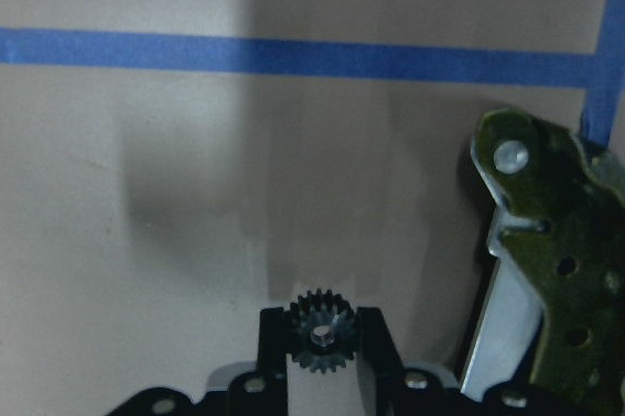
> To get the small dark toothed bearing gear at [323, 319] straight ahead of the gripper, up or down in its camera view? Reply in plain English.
Going by the hand-eye camera, the hand must shift toward the small dark toothed bearing gear at [323, 319] up.
